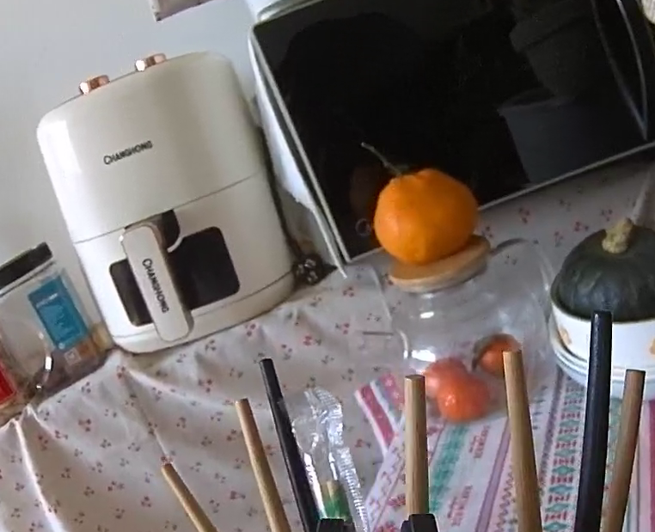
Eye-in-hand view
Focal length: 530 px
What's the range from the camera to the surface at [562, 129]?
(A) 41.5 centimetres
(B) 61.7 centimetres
(B)
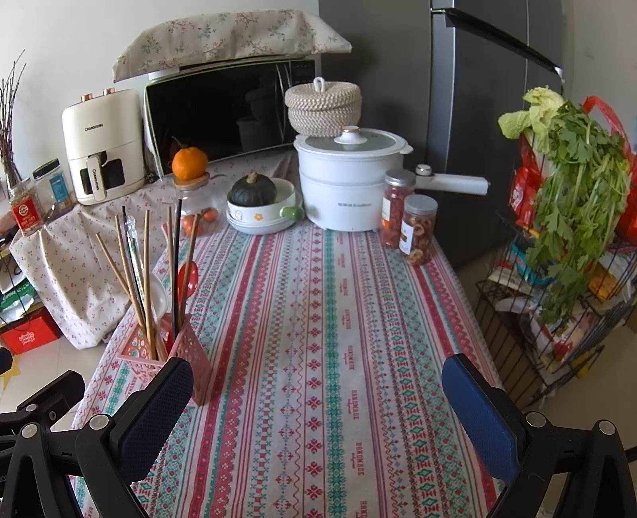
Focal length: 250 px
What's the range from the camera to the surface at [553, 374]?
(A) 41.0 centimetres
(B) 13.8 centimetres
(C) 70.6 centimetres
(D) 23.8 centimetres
(A)
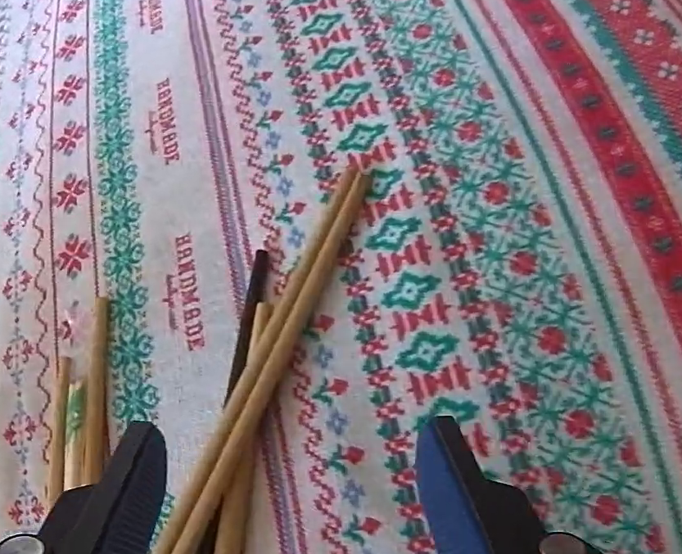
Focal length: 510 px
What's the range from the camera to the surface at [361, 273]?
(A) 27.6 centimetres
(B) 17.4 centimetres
(B)
